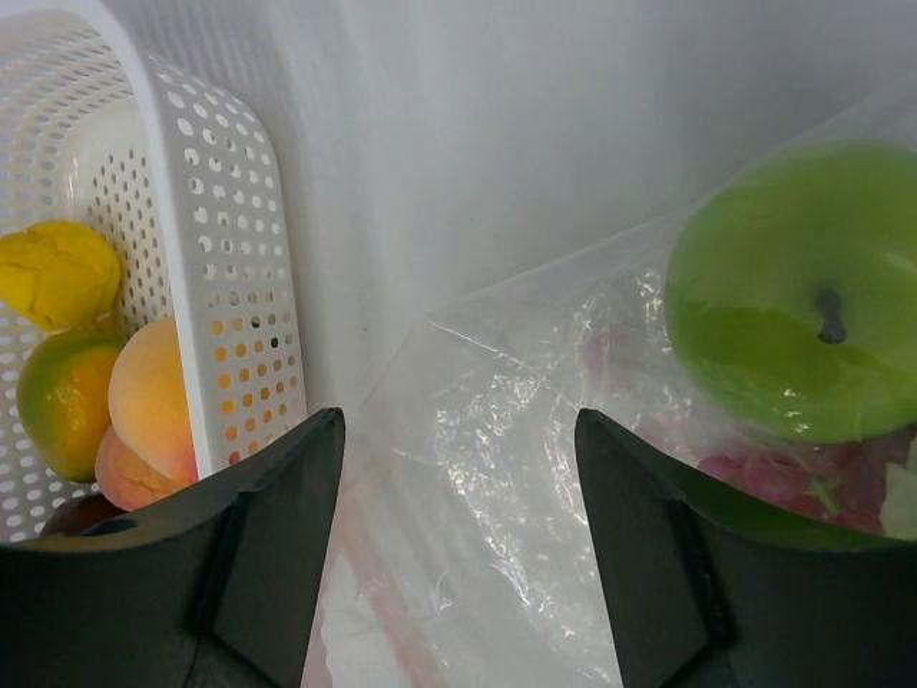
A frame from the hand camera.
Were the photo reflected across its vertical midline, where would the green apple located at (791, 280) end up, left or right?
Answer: Left.
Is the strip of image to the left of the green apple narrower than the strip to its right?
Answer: No.
